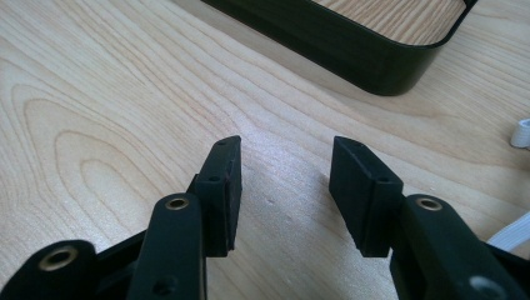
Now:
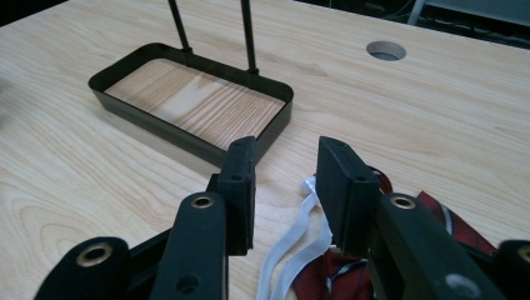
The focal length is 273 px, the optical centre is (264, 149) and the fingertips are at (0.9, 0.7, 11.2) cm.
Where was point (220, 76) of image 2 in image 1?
out of view
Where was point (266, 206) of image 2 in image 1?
[446, 158]
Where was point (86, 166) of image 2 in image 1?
[129, 52]
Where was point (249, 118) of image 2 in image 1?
[398, 9]
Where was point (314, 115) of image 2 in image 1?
[498, 23]
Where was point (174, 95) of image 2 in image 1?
out of view
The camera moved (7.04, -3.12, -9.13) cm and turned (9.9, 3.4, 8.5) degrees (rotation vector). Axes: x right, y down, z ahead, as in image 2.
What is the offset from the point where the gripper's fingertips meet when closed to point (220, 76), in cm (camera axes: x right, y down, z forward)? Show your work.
Same point in image 1: out of view, so can't triangulate
Estimated depth ≈ 30.3 cm
Right of the camera = (x - centre x) × depth / focal length = (220 - 264) × 30.3 / 273 = -4.9 cm
Down from the camera = (y - centre y) × depth / focal length = (76 - 149) × 30.3 / 273 = -8.1 cm
Offset = (right, down, depth) - fingertips = (-4.9, -8.1, 30.3) - (0.9, 0.7, 11.2) = (-5.8, -8.8, 19.1) cm
If I closed now, would that point be between the fingertips? no
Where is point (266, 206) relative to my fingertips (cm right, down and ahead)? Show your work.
Same point in image 1: (446, 158)
Lens distortion: small
Corrected for the turn = (446, 158) rotated by (-9.9, -3.4, -8.5) degrees = (428, 179)
Shift in x = 428 - 266 = 162 px
Pixels from centre = 428 - 264 = 164 px
Depth = (focal length × move right - pixels from centre × move ahead) / shift = (273 × 7.04 - 164 × (-9.13)) / 162 = (1921.92 - (-1497.32)) / 162 = 3419.24 / 162 = 21.1 cm
Right of the camera = (x - centre x) × depth / focal length = (266 - 264) × 21.1 / 273 = 0.2 cm
Down from the camera = (y - centre y) × depth / focal length = (206 - 149) × 21.1 / 273 = 4.4 cm
Offset = (right, down, depth) - fingertips = (0.2, 4.4, 21.1) - (0.9, 0.7, 11.2) = (-0.7, 3.7, 9.9) cm
If I closed now, would that point be between the fingertips? no
